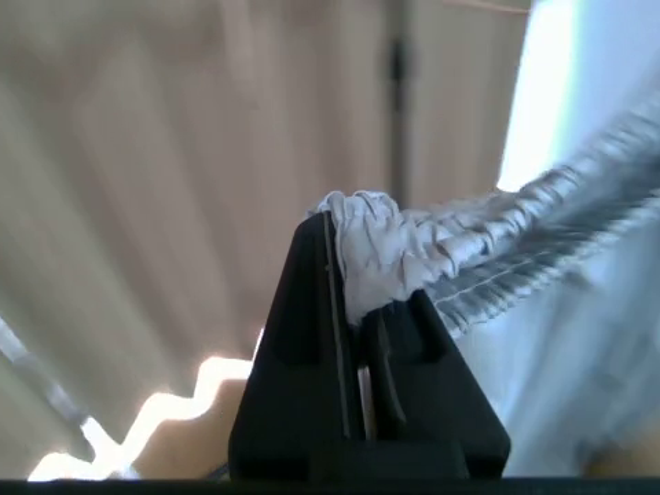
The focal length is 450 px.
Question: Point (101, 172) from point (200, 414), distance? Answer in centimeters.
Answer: 62.6

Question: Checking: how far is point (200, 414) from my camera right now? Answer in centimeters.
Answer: 105.2

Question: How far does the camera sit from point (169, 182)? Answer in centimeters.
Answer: 76.5

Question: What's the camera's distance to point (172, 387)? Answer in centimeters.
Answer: 101.5

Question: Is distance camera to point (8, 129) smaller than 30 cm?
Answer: No

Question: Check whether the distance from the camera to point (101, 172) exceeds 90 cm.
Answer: No

